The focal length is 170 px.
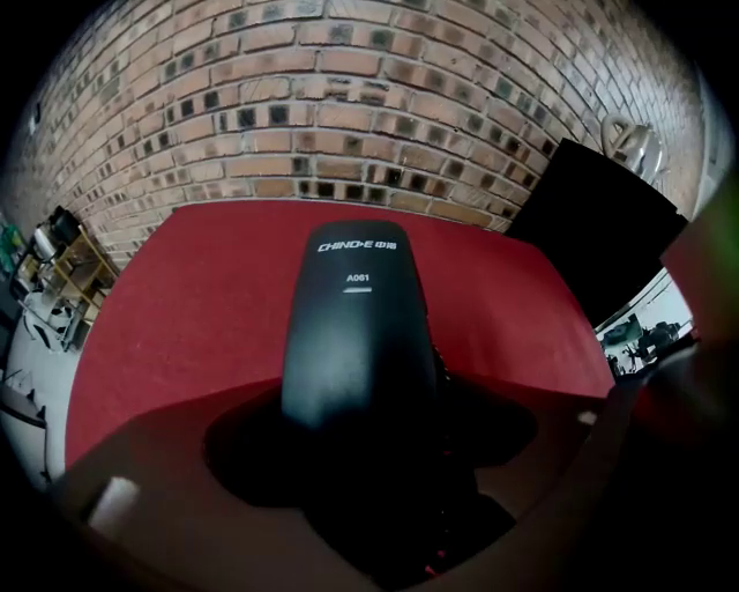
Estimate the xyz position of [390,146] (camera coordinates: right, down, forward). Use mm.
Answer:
(43, -327, 316)

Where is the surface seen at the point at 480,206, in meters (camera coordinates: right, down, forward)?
(0.325, -0.262, 0.437)

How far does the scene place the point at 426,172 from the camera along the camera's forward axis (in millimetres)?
366

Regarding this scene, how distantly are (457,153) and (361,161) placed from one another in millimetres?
231

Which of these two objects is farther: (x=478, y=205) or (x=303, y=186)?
(x=478, y=205)

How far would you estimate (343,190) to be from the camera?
0.391 meters

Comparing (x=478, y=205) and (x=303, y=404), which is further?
(x=478, y=205)

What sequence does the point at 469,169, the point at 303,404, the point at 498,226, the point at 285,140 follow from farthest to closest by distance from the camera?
the point at 498,226, the point at 469,169, the point at 285,140, the point at 303,404

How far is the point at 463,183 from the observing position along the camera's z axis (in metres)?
0.385

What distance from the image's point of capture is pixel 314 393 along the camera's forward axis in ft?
0.259

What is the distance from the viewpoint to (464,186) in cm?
39.2

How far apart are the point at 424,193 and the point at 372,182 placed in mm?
139

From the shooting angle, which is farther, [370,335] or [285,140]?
[285,140]

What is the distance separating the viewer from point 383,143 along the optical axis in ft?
1.022

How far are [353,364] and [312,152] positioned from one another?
0.434m

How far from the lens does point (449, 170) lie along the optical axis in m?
0.360

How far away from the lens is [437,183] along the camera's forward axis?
38.7 centimetres

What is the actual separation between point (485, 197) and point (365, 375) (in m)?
0.569

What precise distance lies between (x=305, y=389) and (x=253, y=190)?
0.493m

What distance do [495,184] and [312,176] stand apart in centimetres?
49.0

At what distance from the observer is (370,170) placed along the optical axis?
0.358m

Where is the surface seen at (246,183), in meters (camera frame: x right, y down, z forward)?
(-0.311, -0.277, 0.336)

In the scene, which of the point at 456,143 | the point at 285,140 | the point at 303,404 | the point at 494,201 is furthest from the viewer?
the point at 494,201
